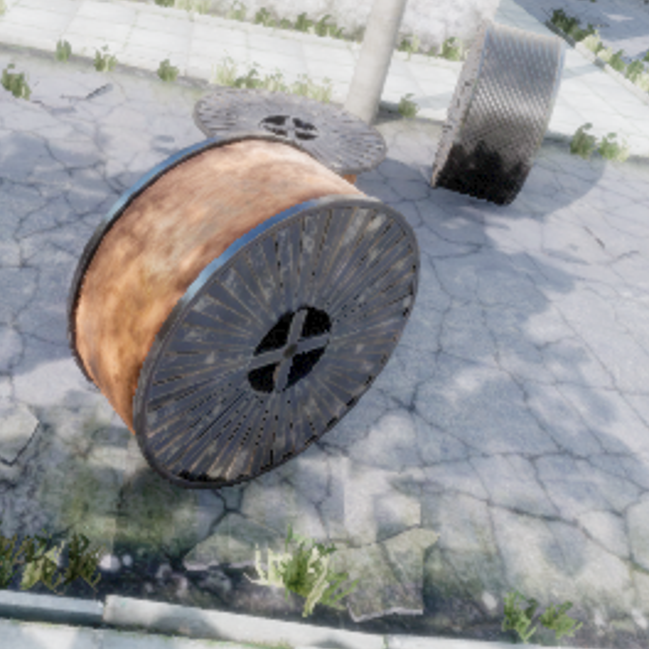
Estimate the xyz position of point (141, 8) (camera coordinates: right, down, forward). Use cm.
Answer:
(-335, -576, 1349)

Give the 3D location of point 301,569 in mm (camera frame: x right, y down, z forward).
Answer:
(-161, 1346, 4589)

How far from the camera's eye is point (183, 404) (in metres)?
4.34

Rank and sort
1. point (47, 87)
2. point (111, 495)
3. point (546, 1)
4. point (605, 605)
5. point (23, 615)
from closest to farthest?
point (23, 615)
point (111, 495)
point (605, 605)
point (47, 87)
point (546, 1)

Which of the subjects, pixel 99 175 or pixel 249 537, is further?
pixel 99 175

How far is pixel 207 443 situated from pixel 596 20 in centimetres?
2159

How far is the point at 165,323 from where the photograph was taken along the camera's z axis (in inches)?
154

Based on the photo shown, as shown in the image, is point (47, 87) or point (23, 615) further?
point (47, 87)

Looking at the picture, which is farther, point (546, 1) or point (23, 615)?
point (546, 1)

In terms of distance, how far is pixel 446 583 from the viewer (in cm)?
507

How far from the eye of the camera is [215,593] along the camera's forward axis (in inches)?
179

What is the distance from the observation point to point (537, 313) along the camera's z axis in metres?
8.04

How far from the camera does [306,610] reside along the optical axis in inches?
180

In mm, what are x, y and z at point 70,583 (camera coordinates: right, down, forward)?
(-1414, 1400, 4345)

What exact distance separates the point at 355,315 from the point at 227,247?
1.28m

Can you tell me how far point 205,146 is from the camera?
14.6 ft

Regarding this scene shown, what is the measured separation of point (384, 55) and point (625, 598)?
763 cm

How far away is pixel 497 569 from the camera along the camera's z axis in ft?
17.3

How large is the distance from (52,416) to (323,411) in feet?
6.02

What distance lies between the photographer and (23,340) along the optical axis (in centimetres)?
578

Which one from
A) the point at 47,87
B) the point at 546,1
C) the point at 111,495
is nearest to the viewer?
the point at 111,495

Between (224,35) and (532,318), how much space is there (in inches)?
331

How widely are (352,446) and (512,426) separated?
143 cm
